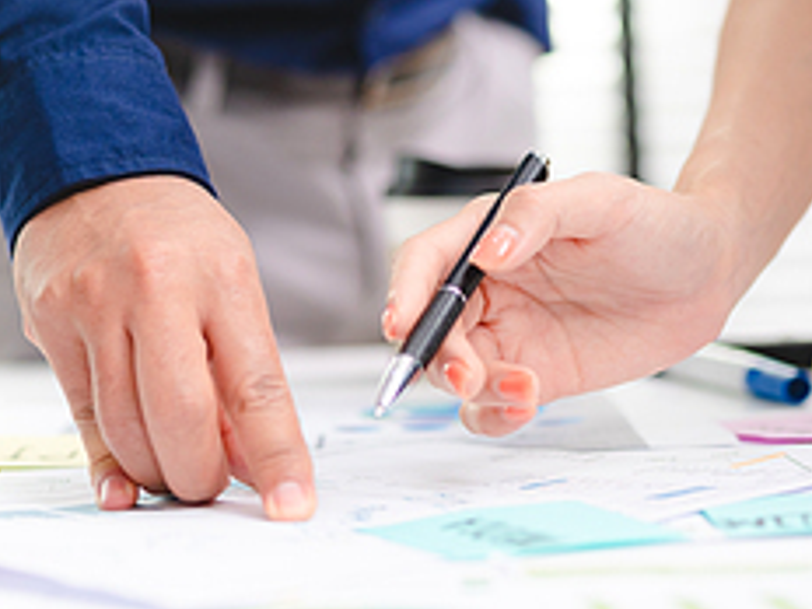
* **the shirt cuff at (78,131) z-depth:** 0.601 m
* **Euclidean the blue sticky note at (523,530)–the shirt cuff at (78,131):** 0.214 m
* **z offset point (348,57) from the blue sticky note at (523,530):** 0.488 m
